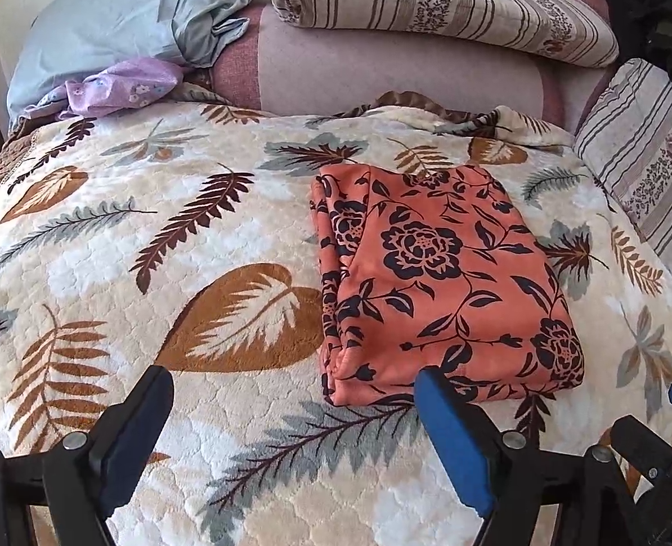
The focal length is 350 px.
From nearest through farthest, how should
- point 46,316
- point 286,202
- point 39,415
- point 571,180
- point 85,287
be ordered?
point 39,415, point 46,316, point 85,287, point 286,202, point 571,180

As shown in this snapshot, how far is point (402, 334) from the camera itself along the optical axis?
0.238 metres

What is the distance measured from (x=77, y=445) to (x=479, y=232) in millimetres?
342

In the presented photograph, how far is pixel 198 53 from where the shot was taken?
20.54 inches

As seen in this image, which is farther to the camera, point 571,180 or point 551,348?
point 571,180

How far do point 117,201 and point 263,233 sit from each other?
0.670 feet

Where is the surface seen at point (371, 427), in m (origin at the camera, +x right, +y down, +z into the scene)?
(0.027, 0.108, 0.226)

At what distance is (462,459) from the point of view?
3.07 inches

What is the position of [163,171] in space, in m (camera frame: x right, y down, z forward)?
(-0.225, -0.136, 0.401)

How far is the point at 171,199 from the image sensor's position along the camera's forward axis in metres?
0.378

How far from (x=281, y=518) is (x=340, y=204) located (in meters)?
0.261

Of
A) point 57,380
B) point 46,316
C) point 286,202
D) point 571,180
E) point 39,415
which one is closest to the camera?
point 39,415

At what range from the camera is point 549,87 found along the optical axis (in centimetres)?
60.5

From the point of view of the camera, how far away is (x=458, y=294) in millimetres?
265

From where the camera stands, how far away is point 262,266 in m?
0.324

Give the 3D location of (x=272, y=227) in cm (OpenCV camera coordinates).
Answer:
(-6.8, -4.9, 36.3)

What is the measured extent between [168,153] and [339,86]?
33.3 centimetres

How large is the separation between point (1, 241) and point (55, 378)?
0.280 meters

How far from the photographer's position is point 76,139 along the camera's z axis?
466 millimetres

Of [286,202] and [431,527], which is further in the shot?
[286,202]

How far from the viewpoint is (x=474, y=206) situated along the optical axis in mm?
348

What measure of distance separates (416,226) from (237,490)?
260 mm

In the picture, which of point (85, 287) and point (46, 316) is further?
point (85, 287)
